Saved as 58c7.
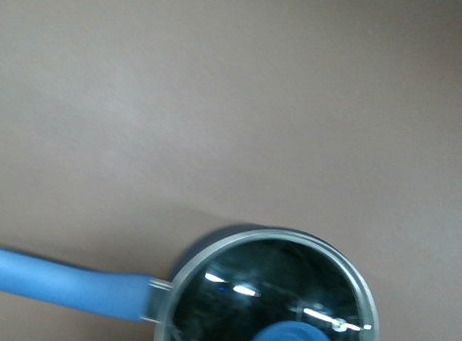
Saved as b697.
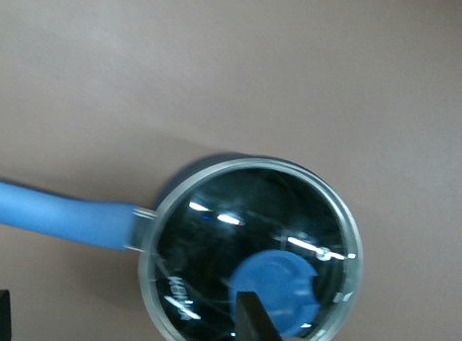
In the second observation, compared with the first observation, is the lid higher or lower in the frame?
higher
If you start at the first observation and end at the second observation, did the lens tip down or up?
down
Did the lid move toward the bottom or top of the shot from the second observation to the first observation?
bottom
